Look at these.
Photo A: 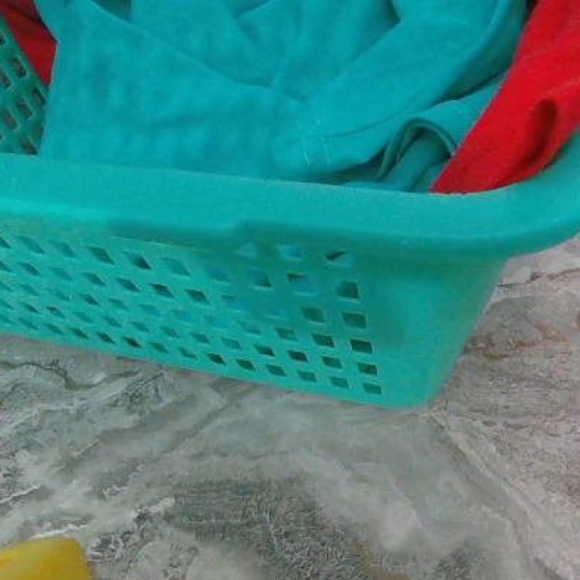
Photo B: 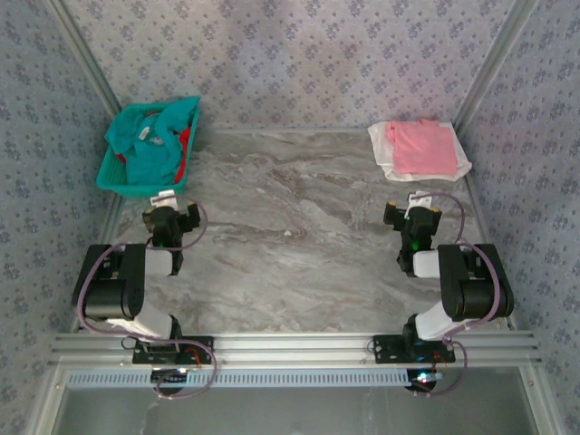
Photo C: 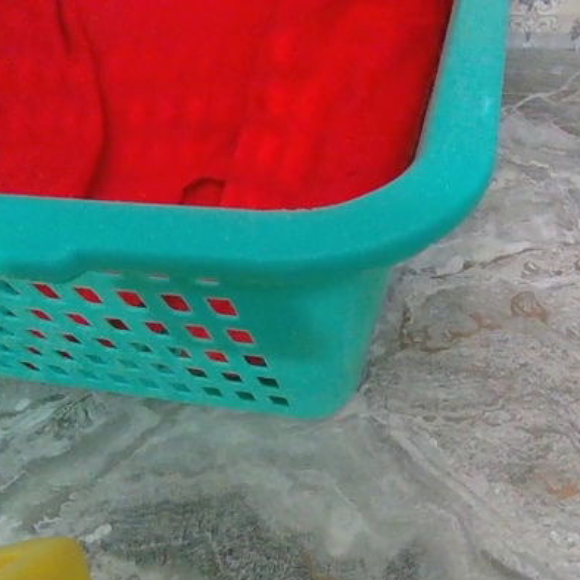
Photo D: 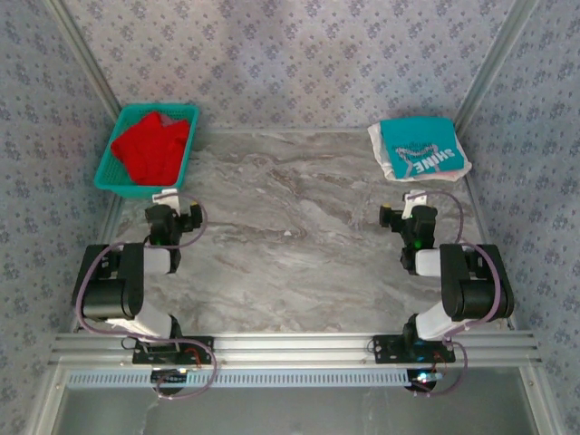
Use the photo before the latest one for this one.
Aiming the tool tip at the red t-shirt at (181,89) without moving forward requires 7.6 cm to the left and 6.8 cm up.
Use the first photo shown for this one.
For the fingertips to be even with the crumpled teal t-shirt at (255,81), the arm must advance 18.5 cm.
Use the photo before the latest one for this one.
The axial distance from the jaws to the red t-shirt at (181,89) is 18.2 cm.
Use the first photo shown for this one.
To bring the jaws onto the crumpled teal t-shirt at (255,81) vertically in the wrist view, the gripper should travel 7.1 cm up.
